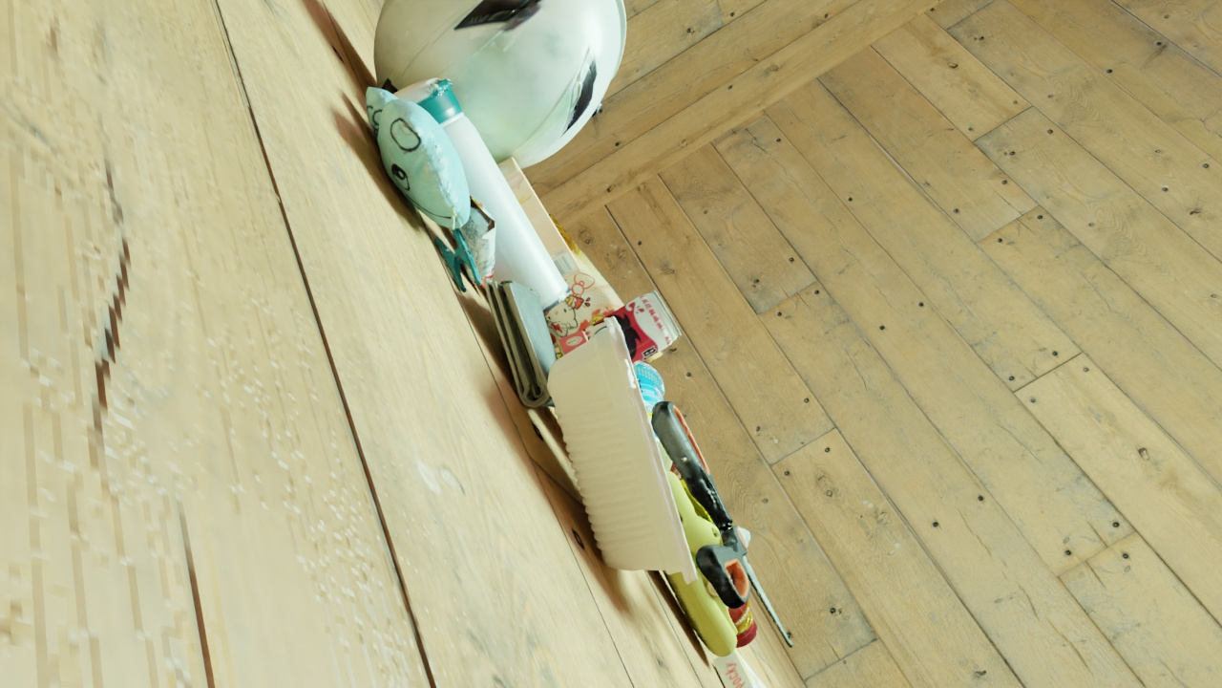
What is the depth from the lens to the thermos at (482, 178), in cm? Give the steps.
Opposite edges: (416, 83), (547, 310)
Real span across the line of sight ≈ 23.2 cm
Span in the image = √((547 − 416)² + (310 − 83)²) = 262 px
Focal length ≈ 880 px
Distance from the camera = focal length × real span ÷ span in the image = 880 × 23.2 ÷ 262 = 77.9 cm
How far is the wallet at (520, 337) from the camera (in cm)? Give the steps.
Opposite edges: (506, 281), (548, 406)
Real span across the line of sight ≈ 10.5 cm
Span in the image = √((548 − 506)² + (406 − 281)²) = 132 px
Distance from the camera = focal length × real span ÷ span in the image = 880 × 10.5 ÷ 132 = 70.0 cm
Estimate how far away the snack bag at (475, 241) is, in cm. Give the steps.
Opposite edges: (480, 204), (480, 283)
Real span across the line of sight ≈ 6.4 cm
Span in the image = 283 − 204 = 79 px
Distance from the camera = focal length × real span ÷ span in the image = 880 × 6.4 ÷ 79 = 71.3 cm
